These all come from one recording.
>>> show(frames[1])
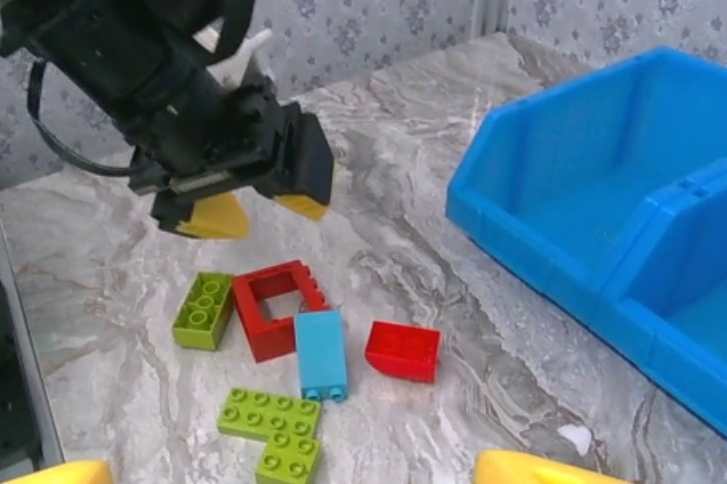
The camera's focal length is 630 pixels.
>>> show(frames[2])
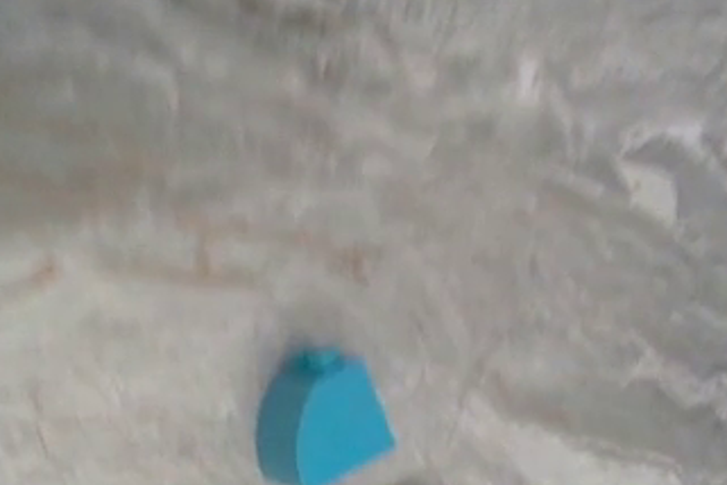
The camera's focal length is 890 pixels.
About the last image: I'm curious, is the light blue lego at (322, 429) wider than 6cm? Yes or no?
no
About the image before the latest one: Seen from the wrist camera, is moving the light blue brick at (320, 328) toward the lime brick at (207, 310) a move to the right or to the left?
left
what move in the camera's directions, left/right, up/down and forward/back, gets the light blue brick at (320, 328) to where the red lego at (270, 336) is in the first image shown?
3.4cm left, then 0.9cm down, then 2.8cm forward
